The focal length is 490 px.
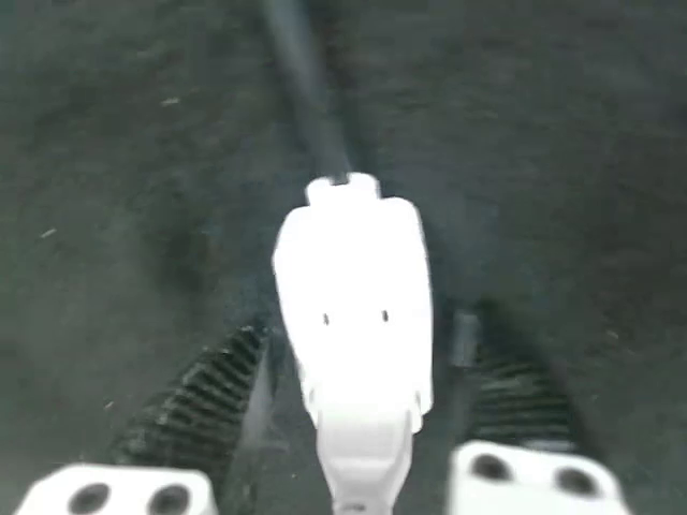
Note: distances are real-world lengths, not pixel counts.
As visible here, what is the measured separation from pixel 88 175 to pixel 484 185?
0.281ft

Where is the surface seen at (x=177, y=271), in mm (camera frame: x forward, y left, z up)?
(117, 38, -5)

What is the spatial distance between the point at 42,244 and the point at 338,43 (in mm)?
84

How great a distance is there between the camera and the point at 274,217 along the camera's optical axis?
108mm

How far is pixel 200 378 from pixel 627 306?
0.308ft

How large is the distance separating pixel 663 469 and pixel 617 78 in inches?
4.16

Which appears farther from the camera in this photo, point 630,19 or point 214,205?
point 214,205

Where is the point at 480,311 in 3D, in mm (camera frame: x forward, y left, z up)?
(113, -33, -14)

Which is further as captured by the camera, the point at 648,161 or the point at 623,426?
the point at 623,426

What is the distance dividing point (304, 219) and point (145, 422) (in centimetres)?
4.8

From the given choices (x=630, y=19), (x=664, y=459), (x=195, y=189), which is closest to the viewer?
(x=630, y=19)

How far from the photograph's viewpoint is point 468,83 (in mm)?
92

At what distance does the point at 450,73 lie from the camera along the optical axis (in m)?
0.091

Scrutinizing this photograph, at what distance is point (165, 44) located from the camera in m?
0.094

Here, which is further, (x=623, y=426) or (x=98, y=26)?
(x=623, y=426)

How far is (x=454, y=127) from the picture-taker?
0.313 feet

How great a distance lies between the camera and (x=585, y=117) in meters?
0.092

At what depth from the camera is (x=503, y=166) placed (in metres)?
0.098

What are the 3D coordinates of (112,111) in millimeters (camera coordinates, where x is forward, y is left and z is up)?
(101, 47, 29)

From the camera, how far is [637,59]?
87 mm

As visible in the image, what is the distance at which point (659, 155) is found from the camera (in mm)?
94

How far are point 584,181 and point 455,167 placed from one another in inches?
1.00

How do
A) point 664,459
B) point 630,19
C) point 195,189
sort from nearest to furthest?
point 630,19, point 195,189, point 664,459
